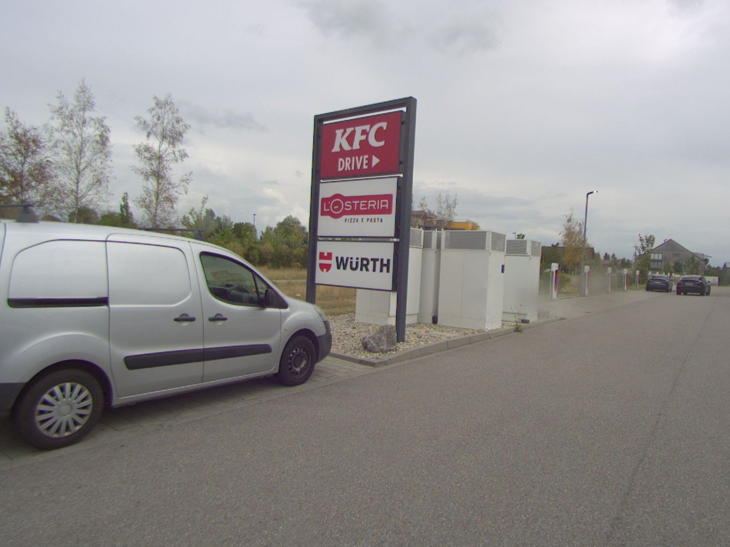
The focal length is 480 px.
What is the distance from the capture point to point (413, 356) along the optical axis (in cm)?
783

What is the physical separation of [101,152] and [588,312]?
24.1m

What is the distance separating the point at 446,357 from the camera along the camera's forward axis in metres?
7.83

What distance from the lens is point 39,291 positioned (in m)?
3.75

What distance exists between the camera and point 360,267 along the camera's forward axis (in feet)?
30.2

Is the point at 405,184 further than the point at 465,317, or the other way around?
the point at 465,317

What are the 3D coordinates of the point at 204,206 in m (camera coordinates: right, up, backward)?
(-12.80, 5.13, -38.22)

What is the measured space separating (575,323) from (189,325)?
1126cm

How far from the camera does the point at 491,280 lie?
11.3 metres

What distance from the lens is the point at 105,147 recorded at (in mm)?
24512

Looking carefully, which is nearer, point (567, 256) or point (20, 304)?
point (20, 304)

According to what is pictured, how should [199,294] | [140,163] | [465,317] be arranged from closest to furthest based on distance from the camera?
[199,294]
[465,317]
[140,163]

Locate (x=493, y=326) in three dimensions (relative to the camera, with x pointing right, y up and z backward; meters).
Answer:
(3.02, -1.20, -11.12)

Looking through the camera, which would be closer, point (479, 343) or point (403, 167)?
point (403, 167)

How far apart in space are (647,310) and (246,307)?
1712 centimetres

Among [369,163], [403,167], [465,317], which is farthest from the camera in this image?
[465,317]

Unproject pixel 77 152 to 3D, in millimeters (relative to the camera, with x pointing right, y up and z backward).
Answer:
(-14767, 6001, -24759)

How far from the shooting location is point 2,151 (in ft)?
63.1

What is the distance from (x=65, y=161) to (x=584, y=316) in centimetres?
2432

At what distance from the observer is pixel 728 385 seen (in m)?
6.06

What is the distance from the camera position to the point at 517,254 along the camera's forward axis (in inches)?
521

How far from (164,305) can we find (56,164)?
20688 mm

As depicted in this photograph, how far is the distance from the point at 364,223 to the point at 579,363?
14.5 feet
